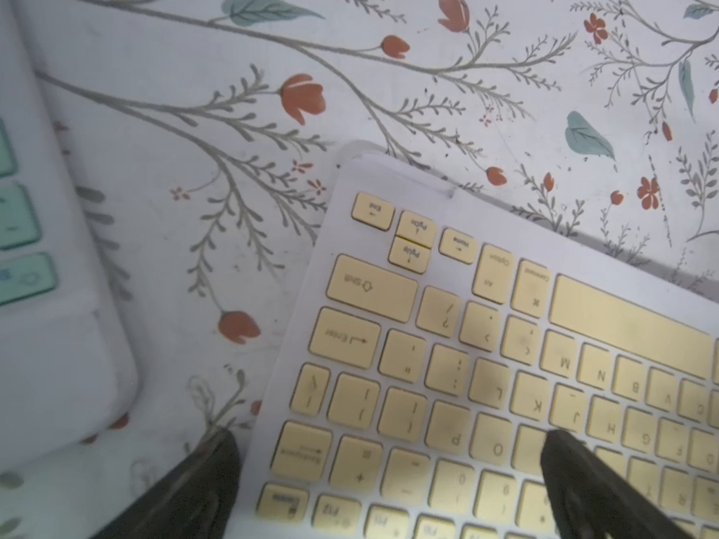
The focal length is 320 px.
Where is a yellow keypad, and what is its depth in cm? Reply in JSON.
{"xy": [440, 305], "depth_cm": 10.5}
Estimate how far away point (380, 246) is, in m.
0.102
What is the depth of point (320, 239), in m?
0.099
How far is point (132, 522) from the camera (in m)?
0.062
